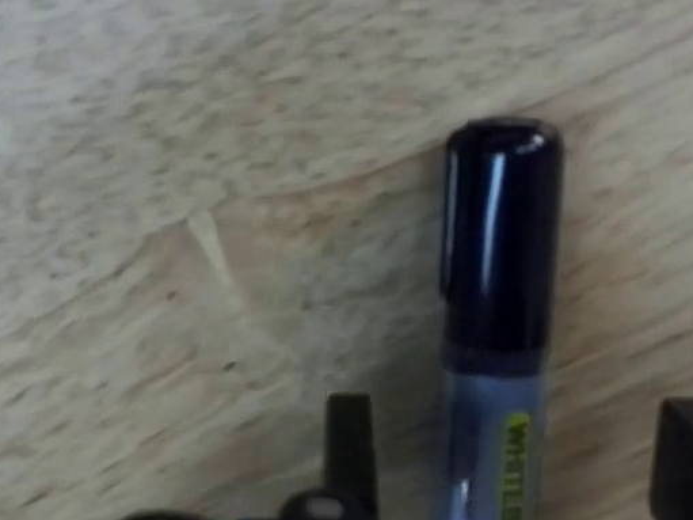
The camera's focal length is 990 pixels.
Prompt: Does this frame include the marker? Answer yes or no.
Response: Yes.

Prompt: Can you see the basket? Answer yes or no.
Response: No.

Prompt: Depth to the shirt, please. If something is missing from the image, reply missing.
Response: missing

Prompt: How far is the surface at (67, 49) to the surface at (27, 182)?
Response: 2.2 cm.

